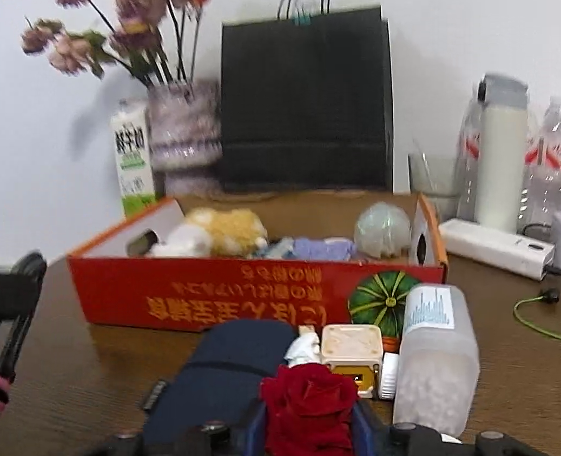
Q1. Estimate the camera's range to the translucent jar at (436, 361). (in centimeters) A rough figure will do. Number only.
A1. 19

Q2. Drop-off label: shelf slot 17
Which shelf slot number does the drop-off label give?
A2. Slot 17

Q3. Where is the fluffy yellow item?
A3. The fluffy yellow item is in the open red cardboard box.

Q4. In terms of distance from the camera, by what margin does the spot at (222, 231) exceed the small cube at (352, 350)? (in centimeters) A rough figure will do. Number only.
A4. 23

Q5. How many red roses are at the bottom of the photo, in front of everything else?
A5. There is one red rose at the front.

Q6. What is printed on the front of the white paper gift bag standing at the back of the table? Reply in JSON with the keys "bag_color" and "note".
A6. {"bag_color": "black", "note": "The bag is black, not white, and no print can be seen on its front."}

